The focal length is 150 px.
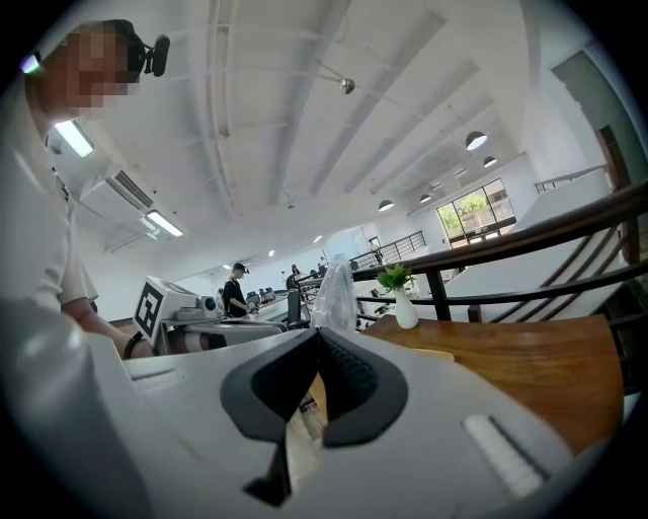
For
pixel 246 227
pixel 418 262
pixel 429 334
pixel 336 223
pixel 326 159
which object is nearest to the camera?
pixel 429 334

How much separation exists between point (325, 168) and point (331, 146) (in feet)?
2.763

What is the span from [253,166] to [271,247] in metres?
2.452

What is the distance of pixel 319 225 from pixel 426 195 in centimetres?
478.5

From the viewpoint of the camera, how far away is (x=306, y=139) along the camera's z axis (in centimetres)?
287.8

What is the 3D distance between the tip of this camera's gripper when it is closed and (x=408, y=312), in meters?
0.704

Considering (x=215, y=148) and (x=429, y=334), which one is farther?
(x=215, y=148)

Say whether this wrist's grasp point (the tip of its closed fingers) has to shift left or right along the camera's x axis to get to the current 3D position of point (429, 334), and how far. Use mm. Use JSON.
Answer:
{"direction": "right", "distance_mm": 464}

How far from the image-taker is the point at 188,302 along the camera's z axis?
0.523ft

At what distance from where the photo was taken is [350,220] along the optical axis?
565.0cm

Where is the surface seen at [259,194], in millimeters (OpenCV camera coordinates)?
(-1748, -1737, 4092)

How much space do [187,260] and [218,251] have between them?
971mm

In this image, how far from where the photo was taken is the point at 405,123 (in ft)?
9.587

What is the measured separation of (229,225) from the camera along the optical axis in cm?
426.9

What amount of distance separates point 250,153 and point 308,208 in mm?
2773

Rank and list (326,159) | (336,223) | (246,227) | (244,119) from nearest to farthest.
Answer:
(244,119)
(326,159)
(246,227)
(336,223)

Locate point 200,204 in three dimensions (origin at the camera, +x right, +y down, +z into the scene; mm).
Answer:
(-2930, -1229, 3108)

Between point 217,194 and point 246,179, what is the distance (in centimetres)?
78.9

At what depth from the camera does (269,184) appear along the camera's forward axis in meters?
3.928

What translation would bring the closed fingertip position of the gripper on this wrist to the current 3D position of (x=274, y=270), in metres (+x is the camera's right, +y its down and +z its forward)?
(-1.632, 0.521, 5.281)

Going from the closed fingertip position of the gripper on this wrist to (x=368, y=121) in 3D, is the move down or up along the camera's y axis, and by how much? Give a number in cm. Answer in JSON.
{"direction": "up", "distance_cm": 304.8}

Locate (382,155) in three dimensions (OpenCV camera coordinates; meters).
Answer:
(1.867, -2.972, 3.963)

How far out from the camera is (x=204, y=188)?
2.716 metres

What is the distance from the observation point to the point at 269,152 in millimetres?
2842

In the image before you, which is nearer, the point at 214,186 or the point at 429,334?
the point at 429,334

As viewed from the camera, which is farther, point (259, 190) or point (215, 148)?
point (259, 190)

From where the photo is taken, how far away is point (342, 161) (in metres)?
4.027
